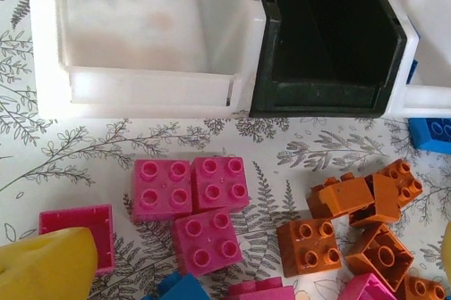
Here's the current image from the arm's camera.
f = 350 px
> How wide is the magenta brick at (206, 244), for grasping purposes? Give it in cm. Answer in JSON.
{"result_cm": 3.4}
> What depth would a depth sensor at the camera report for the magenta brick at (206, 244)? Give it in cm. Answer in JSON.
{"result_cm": 19.0}
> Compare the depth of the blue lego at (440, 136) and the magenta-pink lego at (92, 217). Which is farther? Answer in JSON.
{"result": "blue lego"}
